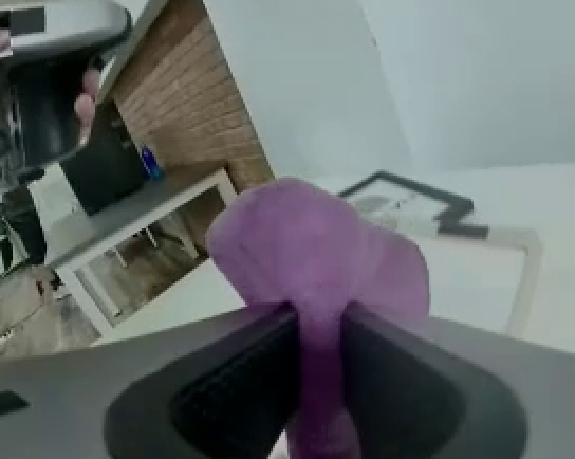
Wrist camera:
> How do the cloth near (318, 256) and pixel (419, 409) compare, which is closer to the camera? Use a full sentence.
In the depth comparison of the cloth near (318, 256) and pixel (419, 409), the closer one is pixel (419, 409).
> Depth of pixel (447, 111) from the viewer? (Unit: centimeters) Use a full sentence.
Pixel (447, 111) sits 55.9 cm from the camera.
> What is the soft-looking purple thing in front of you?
It looks like a piece of purple cloth, pinched between the gripper's fingers.
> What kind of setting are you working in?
I'm indoors, in a room with white surfaces and a brick-patterned wall in the background.
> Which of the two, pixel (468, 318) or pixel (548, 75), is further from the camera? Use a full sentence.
Of pixel (468, 318) and pixel (548, 75), the one sitting further away is pixel (548, 75).
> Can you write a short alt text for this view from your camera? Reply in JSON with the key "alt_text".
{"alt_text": "A gripper with dark fingers holds a soft purple item in a room with a brick-patterned wall."}
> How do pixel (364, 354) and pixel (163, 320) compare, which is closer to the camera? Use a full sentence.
Of pixel (364, 354) and pixel (163, 320), the lower depth value goes to pixel (364, 354).
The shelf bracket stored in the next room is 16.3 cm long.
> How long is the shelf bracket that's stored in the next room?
16.3 cm
